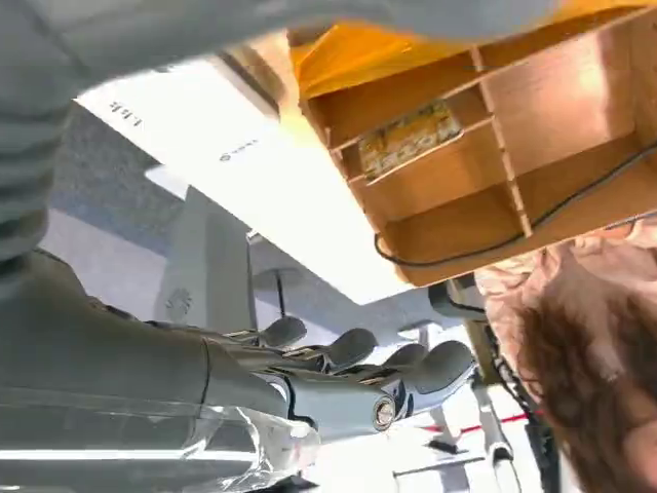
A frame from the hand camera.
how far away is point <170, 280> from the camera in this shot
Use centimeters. 128.8 cm
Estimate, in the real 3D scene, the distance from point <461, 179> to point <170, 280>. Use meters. 1.108 m
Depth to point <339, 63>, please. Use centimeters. 25.4 cm
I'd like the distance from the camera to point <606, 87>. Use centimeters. 29.1 cm
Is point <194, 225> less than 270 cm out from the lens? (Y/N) Y
